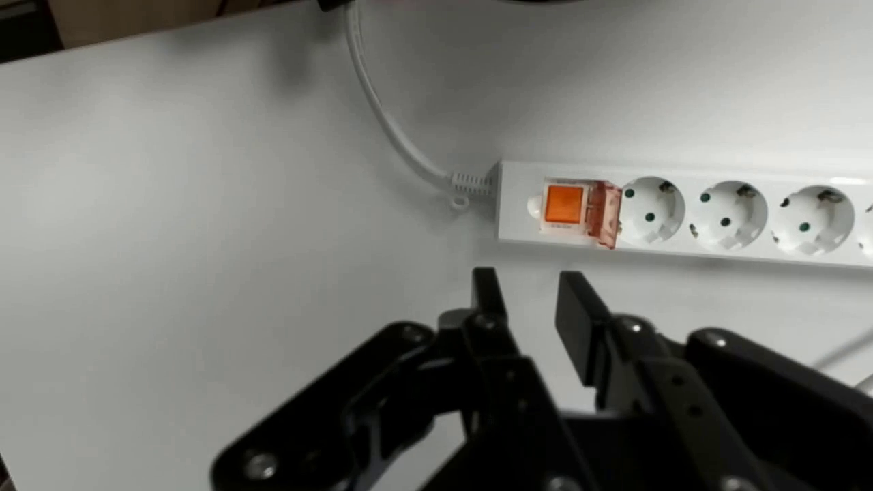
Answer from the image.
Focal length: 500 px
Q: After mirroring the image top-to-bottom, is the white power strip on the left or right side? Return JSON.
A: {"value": "right"}
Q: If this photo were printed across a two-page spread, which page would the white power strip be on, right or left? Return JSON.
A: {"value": "right"}
